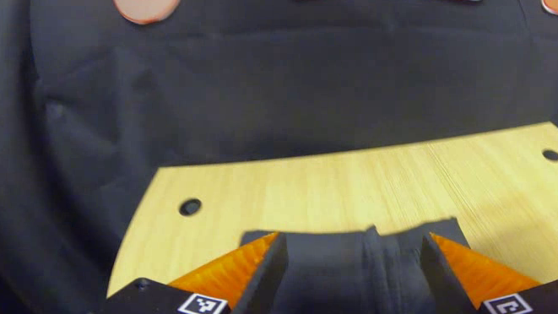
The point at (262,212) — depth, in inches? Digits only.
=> 20.3
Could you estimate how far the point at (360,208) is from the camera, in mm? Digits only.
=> 465
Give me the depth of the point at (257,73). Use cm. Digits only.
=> 51.6
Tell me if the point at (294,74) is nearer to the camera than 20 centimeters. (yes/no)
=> no
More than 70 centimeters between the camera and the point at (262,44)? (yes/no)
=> no
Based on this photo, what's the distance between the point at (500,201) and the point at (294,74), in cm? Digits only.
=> 48.9
